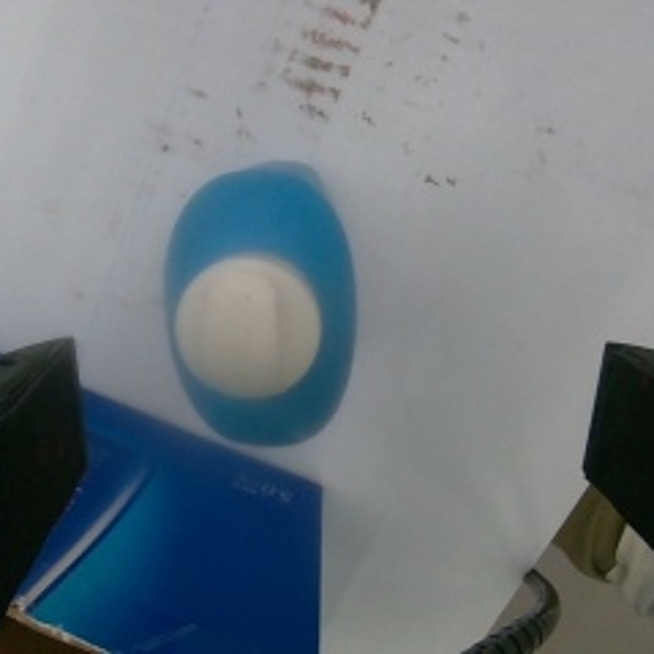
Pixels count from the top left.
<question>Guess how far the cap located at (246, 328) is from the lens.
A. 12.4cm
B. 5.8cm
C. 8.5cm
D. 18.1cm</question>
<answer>A.</answer>
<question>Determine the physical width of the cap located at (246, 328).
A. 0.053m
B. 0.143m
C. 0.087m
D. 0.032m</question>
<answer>D.</answer>
